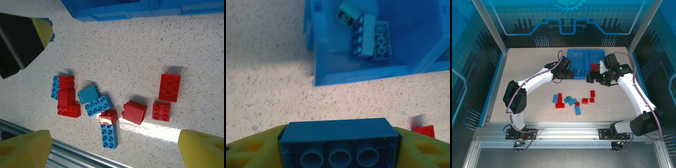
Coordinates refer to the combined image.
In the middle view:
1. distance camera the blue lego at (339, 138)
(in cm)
Approx. 7.2 cm.
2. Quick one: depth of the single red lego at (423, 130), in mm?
Approx. 244 mm.
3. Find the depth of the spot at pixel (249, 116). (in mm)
Approx. 193 mm.
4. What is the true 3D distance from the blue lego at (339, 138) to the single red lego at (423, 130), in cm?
Approx. 23.8 cm.
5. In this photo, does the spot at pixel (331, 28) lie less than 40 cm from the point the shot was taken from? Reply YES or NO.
YES.
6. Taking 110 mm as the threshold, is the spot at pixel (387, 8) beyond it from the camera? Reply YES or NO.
YES.
